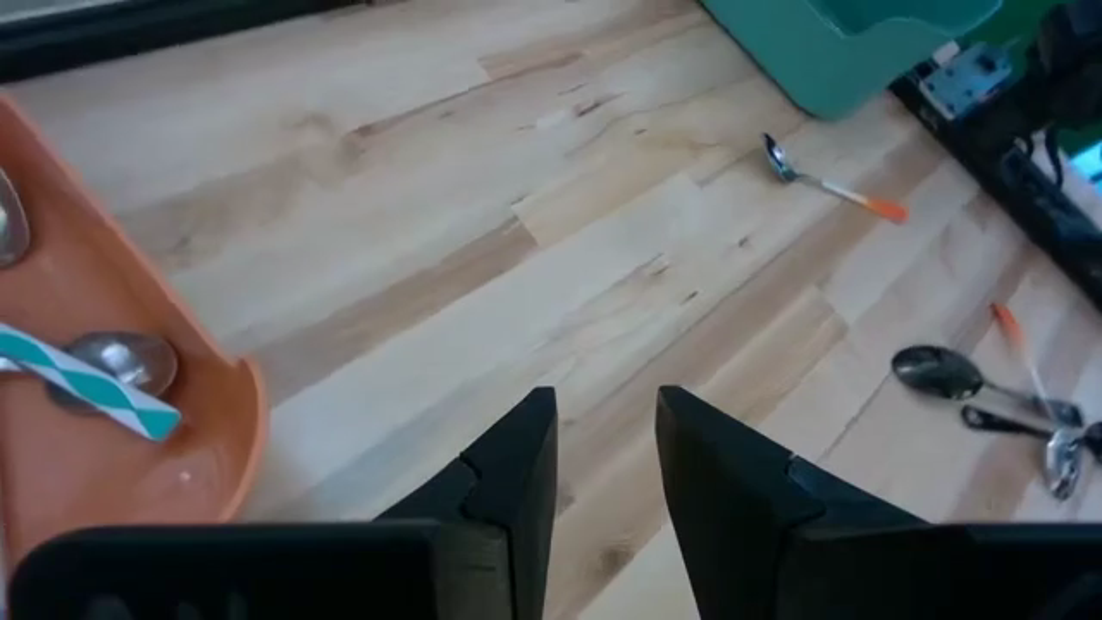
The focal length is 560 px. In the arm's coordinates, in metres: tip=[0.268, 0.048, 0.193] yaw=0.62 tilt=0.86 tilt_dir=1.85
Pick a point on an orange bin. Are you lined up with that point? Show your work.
Orange bin: at (86, 474)
Spot straight below the gripper: (435, 516)
Offset right in the image: about -0.151 m
Offset up in the image: about 0.012 m
Image right, in the arm's axes = (cos(yaw), sin(yaw)) = (cos(0.62), sin(0.62)) = (0.814, 0.581)
Image up, in the arm's axes = (-sin(yaw), cos(yaw)) = (-0.581, 0.814)
Move = offset right * image right + offset up * image up = -0.151 * (0.814, 0.581) + 0.012 * (-0.581, 0.814) = (-0.130, -0.078) m
New position = tip + move = (0.268, 0.048) + (-0.130, -0.078) = (0.138, -0.030) m
Distance to move = sqrt((-0.130)^2 + (-0.078)^2) = 0.152 m
Lined up (within 0.02 m)? 0.152 >= 0.02, so no
